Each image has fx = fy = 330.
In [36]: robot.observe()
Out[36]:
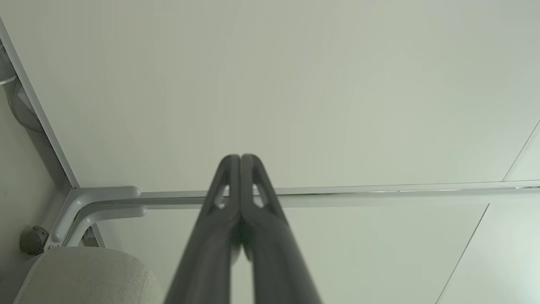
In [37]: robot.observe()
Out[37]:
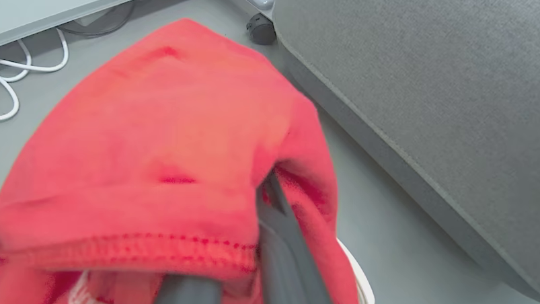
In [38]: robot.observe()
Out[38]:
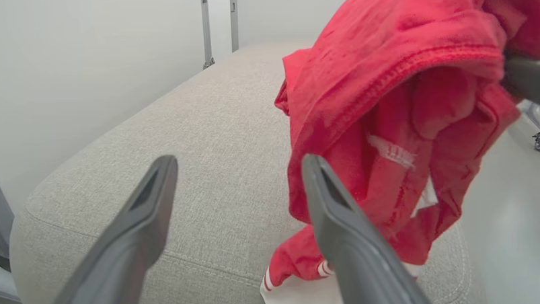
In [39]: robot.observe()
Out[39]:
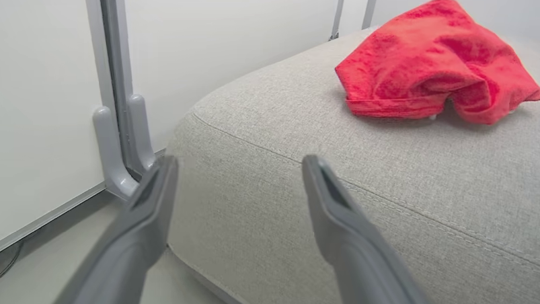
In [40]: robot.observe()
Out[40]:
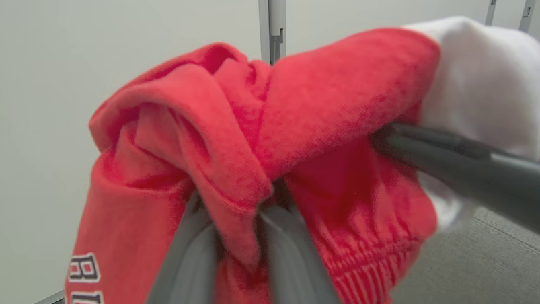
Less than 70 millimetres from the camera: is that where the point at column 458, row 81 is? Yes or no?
No.
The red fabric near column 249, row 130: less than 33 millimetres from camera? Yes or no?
No.
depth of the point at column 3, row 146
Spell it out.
Five hundred nine millimetres.
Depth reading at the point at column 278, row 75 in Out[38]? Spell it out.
Seven hundred two millimetres.
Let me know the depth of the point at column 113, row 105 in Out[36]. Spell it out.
Seven hundred twenty-nine millimetres.
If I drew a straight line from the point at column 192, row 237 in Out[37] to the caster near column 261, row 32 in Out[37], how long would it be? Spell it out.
Six hundred forty-eight millimetres.
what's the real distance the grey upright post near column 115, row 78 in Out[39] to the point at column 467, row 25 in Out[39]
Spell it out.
Five hundred seventy-seven millimetres.
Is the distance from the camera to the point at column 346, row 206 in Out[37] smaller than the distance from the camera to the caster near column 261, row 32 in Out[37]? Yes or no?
Yes.
